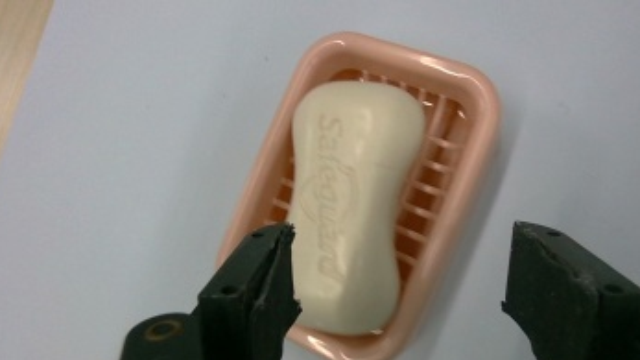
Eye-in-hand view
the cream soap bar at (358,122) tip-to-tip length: 9 centimetres
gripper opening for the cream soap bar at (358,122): 4 centimetres
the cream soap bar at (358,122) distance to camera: 14 centimetres
